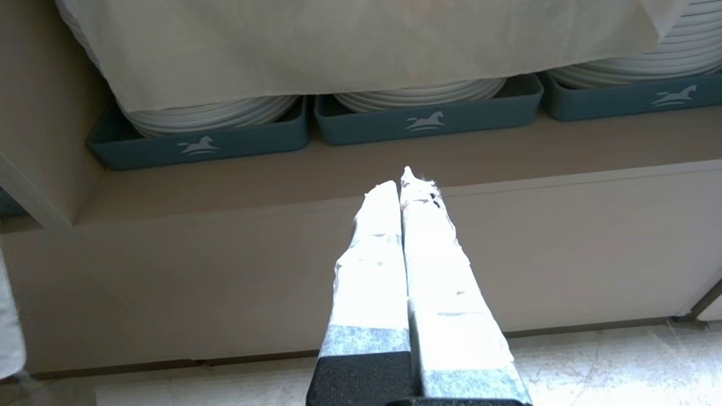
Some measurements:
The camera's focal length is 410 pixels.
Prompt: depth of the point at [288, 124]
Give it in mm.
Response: 456 mm

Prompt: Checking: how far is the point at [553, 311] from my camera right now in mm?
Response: 622 mm

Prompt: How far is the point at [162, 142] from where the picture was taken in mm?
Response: 465 mm

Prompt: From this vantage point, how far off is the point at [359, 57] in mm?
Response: 396 mm

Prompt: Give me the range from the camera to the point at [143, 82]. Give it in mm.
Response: 412 mm

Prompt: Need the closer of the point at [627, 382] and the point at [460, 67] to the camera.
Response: the point at [460, 67]

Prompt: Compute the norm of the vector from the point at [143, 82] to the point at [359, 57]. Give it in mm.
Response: 216 mm

